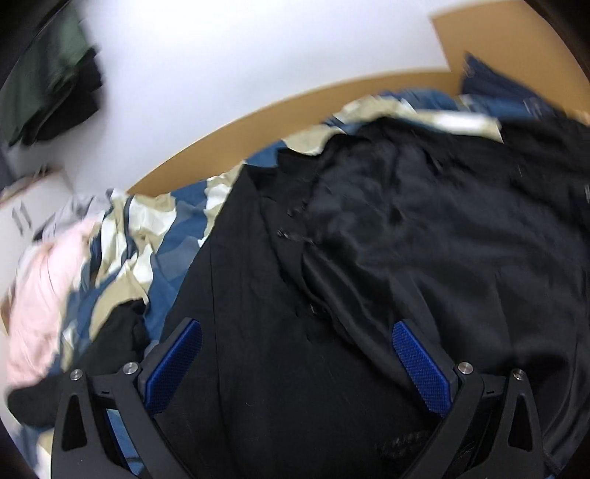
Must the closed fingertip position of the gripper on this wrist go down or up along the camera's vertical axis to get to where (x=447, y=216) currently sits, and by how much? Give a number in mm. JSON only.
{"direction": "up", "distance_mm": 65}

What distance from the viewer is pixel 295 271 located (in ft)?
0.640

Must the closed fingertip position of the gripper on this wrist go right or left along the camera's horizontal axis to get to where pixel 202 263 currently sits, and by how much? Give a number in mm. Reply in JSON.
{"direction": "left", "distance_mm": 125}

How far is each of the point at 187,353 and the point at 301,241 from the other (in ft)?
0.536

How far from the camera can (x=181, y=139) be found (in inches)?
31.75

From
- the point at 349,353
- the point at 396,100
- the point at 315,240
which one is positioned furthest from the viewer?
the point at 396,100

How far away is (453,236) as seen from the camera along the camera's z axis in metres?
0.141

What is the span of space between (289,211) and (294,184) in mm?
121

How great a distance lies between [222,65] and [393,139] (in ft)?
2.535

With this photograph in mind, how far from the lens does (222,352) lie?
0.165m

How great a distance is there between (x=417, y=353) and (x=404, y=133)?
465 mm

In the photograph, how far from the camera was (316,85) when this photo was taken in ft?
2.473

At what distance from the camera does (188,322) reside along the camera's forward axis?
9.6 centimetres

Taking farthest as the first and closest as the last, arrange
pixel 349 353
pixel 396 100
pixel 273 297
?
pixel 396 100 > pixel 273 297 > pixel 349 353

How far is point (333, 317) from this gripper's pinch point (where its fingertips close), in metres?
0.032

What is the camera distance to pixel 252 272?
22.8 centimetres

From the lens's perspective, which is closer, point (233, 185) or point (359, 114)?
point (233, 185)

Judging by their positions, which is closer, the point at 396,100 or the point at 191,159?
the point at 396,100

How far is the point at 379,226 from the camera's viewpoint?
0.200m

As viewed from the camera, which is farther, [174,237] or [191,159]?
[191,159]

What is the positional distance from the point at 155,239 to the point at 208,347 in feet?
1.714

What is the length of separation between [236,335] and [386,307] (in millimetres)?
121

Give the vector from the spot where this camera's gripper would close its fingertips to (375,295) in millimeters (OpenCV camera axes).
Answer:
(51, -7, 8)

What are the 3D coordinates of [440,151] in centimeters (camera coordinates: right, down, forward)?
(24.3, -16.9, 29.7)

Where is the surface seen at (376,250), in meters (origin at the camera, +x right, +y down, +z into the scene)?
(0.060, -0.002, 0.162)

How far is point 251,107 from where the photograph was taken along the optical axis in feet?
2.560

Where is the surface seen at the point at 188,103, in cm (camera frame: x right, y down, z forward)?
(-45.0, -62.7, 72.4)
